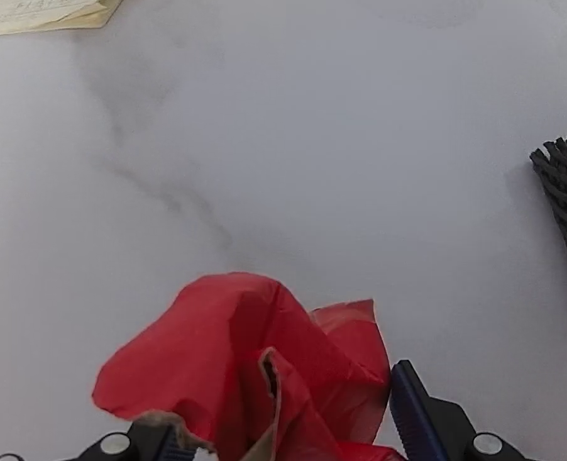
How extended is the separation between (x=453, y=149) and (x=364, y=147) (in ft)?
0.161

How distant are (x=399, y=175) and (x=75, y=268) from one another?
0.546 feet

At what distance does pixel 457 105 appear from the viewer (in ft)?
0.643

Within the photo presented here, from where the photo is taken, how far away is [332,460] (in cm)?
7.3

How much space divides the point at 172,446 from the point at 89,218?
0.138 metres

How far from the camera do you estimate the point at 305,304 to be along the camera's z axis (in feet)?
0.547

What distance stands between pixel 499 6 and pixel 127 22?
26.3 cm

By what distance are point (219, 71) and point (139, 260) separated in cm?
11.1

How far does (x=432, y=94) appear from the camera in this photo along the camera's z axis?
0.198 m

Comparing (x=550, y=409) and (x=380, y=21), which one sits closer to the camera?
(x=550, y=409)

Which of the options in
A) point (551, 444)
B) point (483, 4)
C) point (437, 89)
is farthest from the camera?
point (483, 4)

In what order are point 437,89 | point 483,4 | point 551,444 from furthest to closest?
1. point 483,4
2. point 437,89
3. point 551,444

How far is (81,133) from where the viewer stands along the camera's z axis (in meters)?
0.193

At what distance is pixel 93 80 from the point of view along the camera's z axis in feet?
0.666

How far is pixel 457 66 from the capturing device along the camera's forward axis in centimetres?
20.4

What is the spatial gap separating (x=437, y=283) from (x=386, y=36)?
14.9 cm

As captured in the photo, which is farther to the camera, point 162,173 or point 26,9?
point 26,9

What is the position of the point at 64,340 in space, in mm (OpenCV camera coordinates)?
(-108, 50, 162)

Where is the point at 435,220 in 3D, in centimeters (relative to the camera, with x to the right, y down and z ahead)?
(7.3, -0.6, 17.7)

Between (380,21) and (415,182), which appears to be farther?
(380,21)

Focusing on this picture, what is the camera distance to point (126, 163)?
18.7 cm

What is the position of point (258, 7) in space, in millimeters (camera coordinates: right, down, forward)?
(-17, -142, 216)

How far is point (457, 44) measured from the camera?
0.688 feet
